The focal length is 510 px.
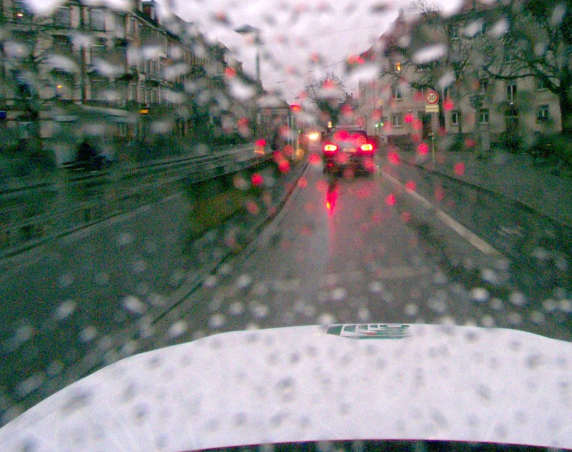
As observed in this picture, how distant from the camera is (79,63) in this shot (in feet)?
174

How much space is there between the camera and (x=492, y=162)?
63.2 feet

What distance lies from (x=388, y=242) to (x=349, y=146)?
34.0ft

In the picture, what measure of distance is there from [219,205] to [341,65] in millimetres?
15529

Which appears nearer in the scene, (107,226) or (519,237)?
(519,237)

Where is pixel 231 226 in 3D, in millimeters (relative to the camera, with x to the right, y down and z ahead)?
(-797, -27, 8022)

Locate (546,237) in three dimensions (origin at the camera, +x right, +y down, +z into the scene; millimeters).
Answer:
(3835, 198, 7113)

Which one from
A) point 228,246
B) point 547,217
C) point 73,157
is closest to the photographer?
point 228,246

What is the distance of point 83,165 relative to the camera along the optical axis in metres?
24.8

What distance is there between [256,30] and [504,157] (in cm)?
1404

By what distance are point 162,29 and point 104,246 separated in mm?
66065

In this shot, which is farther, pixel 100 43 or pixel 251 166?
pixel 100 43

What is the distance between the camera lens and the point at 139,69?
195 ft

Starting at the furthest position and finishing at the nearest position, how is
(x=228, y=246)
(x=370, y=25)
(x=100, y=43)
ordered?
1. (x=100, y=43)
2. (x=370, y=25)
3. (x=228, y=246)

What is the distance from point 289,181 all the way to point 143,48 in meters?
51.6

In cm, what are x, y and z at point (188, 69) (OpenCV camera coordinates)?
(-1484, -2387, 7781)

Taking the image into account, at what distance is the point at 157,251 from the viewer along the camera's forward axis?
6.65 metres

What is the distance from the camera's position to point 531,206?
377 inches

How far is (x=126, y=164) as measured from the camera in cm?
2835

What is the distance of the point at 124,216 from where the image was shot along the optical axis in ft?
33.4

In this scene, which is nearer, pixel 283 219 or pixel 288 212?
pixel 283 219

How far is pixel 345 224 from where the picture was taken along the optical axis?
8671 millimetres

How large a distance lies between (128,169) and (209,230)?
18.5 meters
